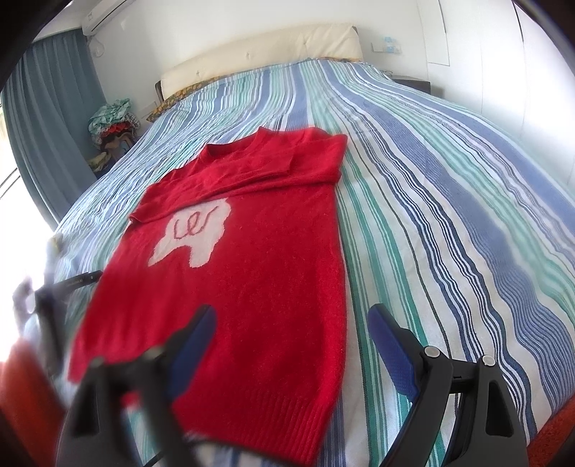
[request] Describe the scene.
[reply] A bedroom is seen from the foot of a bed with a wavy striped cover and a pale headboard. A red garment with a whitish patch is spread out on the bed. Dark gripper fingers reach in from the bottom of the view, and a dark curtain hangs at the left.
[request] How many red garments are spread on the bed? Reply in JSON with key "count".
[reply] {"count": 1}
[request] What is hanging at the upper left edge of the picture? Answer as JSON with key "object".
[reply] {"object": "dark curtain"}
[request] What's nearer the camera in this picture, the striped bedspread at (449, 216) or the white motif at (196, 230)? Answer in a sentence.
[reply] Comparing how far the striped bedspread at (449, 216) and the white motif at (196, 230) are from the camera, the nearer is the striped bedspread.
